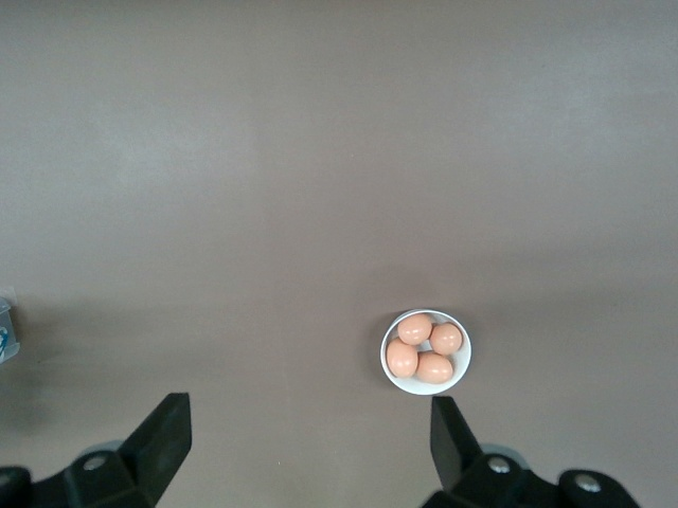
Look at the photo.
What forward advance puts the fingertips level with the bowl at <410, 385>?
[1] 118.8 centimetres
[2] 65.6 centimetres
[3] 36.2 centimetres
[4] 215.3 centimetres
3

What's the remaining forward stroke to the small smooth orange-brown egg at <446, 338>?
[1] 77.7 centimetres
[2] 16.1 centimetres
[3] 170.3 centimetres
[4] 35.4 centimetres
4

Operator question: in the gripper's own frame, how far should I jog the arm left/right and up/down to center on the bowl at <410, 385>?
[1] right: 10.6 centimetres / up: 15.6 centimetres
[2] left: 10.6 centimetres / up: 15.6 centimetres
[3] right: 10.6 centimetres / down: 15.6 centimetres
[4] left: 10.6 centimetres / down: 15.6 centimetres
3

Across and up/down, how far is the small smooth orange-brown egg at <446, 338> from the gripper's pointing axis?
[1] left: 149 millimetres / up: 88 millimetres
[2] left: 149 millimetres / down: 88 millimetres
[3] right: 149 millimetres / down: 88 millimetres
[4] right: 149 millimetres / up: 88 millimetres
3

